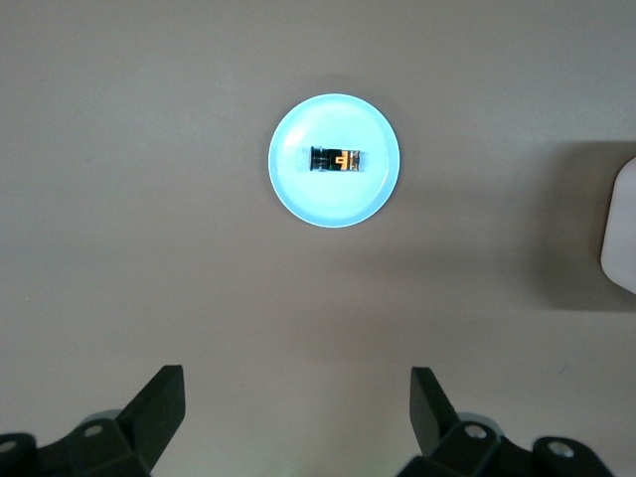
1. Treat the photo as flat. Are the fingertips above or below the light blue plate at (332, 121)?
Below.
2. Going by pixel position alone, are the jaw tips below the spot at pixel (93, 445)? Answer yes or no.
No.
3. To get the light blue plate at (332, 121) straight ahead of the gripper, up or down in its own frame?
up
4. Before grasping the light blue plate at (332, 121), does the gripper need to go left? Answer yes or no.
No.
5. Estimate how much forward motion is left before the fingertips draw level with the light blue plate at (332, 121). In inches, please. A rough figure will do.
16
